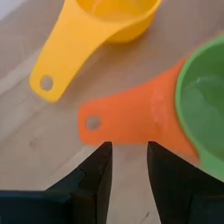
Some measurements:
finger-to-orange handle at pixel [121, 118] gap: 2.2 centimetres
